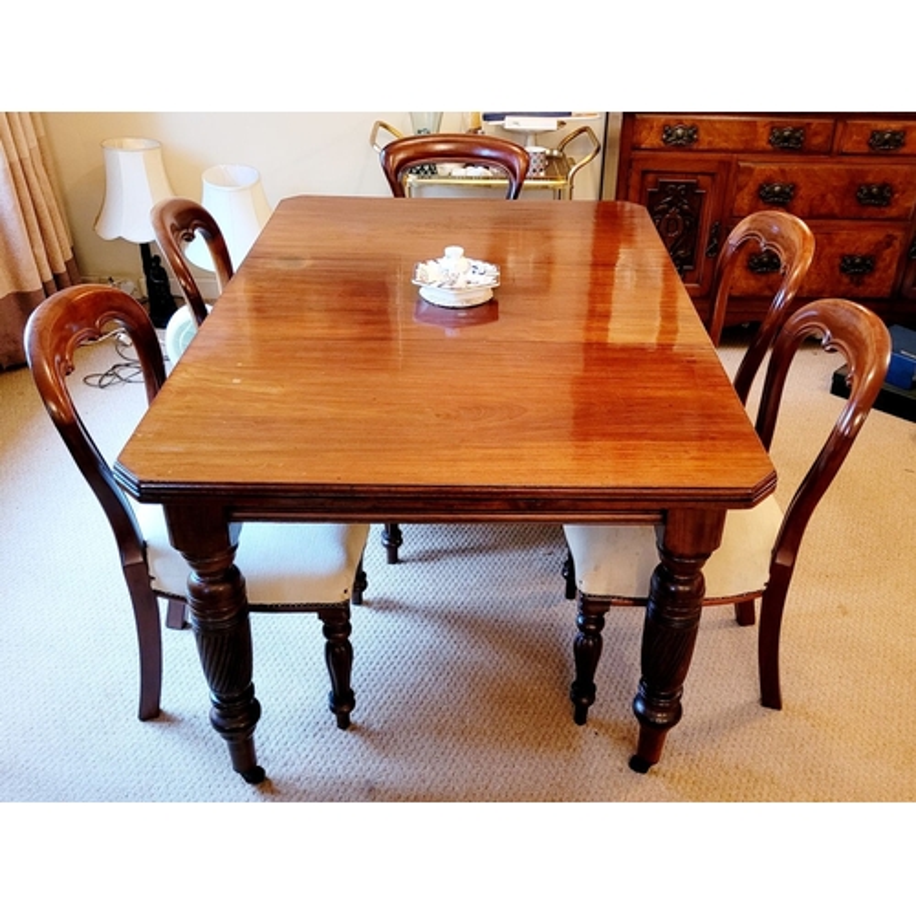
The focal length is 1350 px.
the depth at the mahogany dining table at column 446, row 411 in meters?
It's roughly 2.15 m from the lens.

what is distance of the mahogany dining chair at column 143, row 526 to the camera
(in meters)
Looks like 2.37 m.

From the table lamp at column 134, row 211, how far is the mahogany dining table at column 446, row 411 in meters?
roughly 2.04 m

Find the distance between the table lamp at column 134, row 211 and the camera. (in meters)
3.87 m, roughly.

